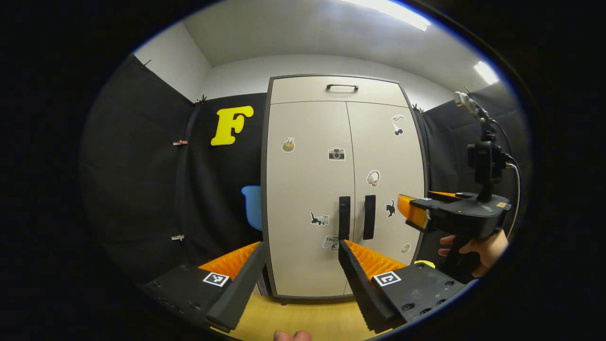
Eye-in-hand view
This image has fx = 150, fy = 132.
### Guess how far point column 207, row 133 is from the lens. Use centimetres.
around 84.0 centimetres

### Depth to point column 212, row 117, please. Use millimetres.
around 858 millimetres

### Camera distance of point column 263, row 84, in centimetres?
around 94.8 centimetres

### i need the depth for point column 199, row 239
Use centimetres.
around 75.5 centimetres

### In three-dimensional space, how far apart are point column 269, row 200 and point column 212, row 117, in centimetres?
around 86.1 centimetres

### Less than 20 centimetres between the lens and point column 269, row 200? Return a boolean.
false

